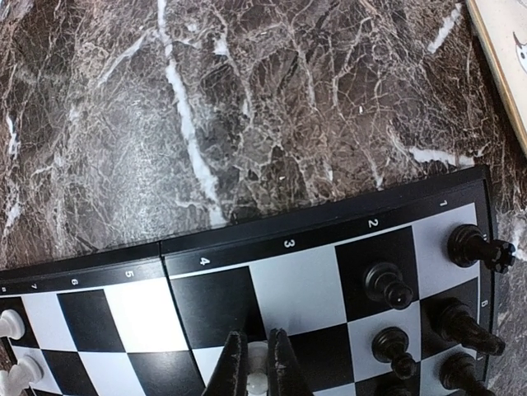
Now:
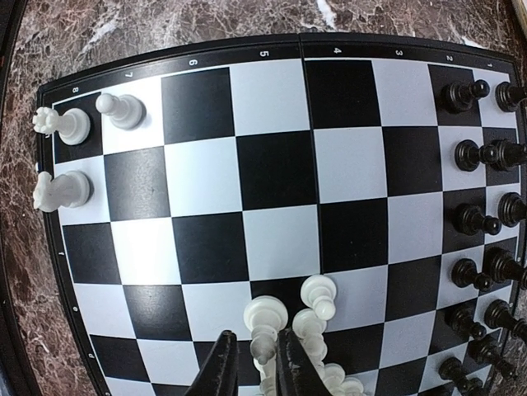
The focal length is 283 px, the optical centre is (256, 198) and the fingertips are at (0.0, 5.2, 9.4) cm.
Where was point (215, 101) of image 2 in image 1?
[102, 321]
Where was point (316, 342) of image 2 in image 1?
out of view
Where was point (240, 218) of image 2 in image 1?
out of view
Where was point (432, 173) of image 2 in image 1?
[340, 370]
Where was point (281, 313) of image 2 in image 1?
out of view
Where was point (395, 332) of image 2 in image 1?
out of view
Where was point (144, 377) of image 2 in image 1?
out of view
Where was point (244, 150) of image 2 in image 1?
[139, 365]
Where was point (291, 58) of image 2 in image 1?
[156, 277]
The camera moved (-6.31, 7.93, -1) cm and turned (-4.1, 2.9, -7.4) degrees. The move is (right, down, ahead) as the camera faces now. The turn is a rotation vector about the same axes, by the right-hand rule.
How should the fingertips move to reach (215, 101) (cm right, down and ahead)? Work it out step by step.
Match in image 1: (102, 321)
Lens distortion: too large to triangulate
Estimated depth: about 11.5 cm
Right of the camera: about -1.7 cm
Down from the camera: about -4.1 cm
From the fingertips = (right, down, depth) - fingertips = (-1.7, -4.1, 11.5) - (0.0, 5.2, 9.4) = (-1.7, -9.3, 2.1) cm
Would closing now pinch that exact spot? no
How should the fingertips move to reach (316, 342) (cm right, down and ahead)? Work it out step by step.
Match in image 1: out of view, so can't triangulate
Estimated depth: about 11.1 cm
Right of the camera: about 2.7 cm
Down from the camera: about 6.3 cm
From the fingertips = (right, down, depth) - fingertips = (2.7, 6.3, 11.1) - (0.0, 5.2, 9.4) = (2.7, 1.1, 1.7) cm
Would closing now pinch that exact spot? maybe
